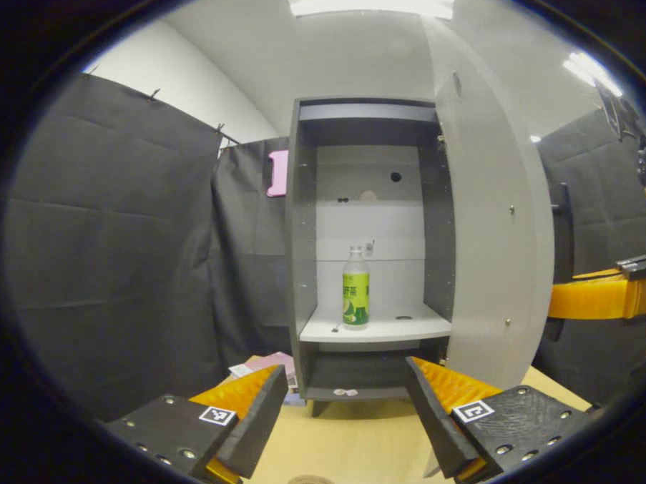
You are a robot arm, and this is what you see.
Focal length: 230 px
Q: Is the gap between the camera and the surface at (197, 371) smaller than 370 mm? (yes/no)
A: no
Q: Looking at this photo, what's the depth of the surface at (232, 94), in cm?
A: 165.9 cm
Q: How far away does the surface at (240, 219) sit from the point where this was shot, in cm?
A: 119.2 cm
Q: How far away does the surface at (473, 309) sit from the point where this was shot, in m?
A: 0.364 m
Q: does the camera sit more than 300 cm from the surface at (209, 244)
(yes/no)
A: no
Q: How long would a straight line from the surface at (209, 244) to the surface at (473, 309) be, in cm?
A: 124.1 cm
